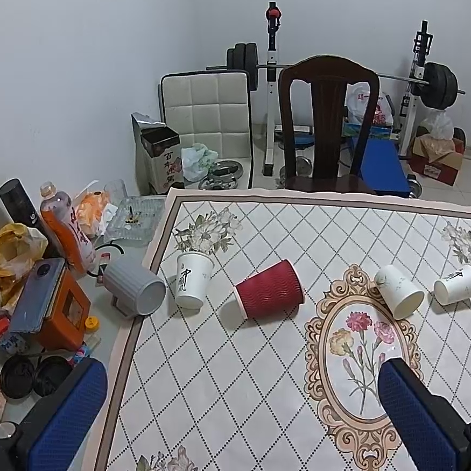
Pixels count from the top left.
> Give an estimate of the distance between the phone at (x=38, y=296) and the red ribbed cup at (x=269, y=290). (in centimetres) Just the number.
40.0
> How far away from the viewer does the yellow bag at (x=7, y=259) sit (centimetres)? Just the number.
50.2
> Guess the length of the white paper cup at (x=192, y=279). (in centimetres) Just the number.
11.3
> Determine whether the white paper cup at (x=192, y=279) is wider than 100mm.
No.
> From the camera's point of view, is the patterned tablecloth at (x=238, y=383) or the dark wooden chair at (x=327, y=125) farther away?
dark wooden chair
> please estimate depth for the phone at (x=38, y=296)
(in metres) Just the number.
0.491
